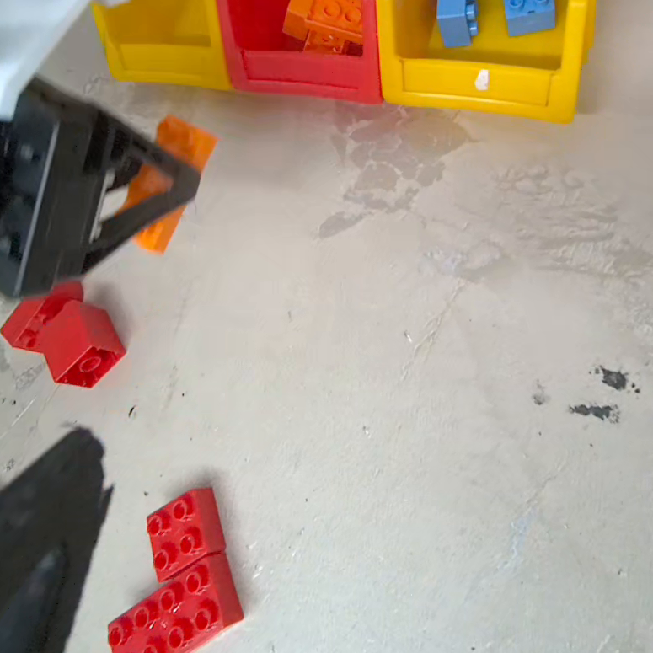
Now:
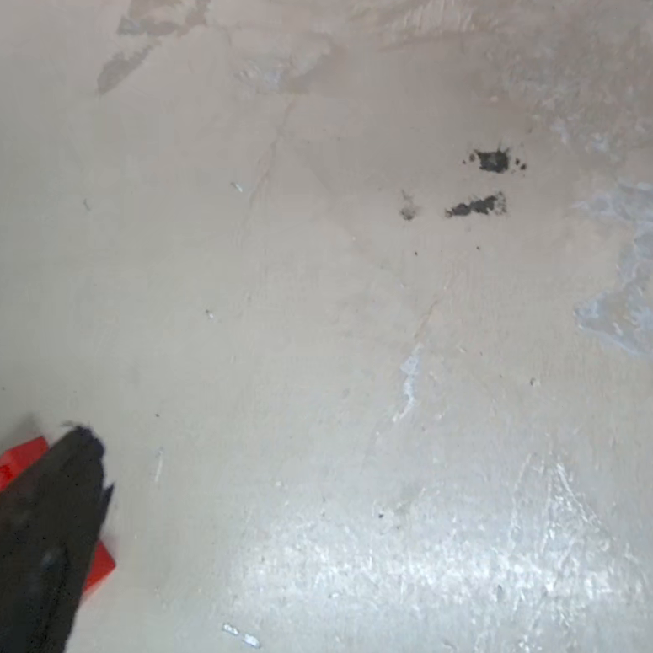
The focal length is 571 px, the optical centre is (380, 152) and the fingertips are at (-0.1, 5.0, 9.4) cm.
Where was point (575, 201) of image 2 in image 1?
out of view
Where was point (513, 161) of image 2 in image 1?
[630, 384]
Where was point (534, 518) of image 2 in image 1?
out of view
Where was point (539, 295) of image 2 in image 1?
[636, 499]
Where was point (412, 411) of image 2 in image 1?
[515, 565]
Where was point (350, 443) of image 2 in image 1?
[459, 576]
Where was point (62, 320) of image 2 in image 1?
[250, 399]
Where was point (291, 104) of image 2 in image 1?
[461, 287]
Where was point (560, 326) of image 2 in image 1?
[650, 531]
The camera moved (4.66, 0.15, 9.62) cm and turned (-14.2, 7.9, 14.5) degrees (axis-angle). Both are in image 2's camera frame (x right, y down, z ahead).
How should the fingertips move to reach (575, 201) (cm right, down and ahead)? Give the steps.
Same point in image 1: out of view, so can't triangulate
Estimated depth ≈ 21.5 cm
Right of the camera ≈ 7.4 cm
Down from the camera ≈ 1.7 cm
Offset = (right, down, depth) - fingertips = (7.4, 1.7, 21.5) - (-0.1, 5.0, 9.4) = (7.5, -3.3, 12.1) cm
Between the fingers? no
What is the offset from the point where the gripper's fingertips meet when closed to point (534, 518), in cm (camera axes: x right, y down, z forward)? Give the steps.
Same point in image 1: out of view, so can't triangulate
Estimated depth ≈ 20.5 cm
Right of the camera ≈ 5.5 cm
Down from the camera ≈ 12.3 cm
Offset = (right, down, depth) - fingertips = (5.5, 12.3, 20.5) - (-0.1, 5.0, 9.4) = (5.6, 7.3, 11.1) cm
Between the fingers? no
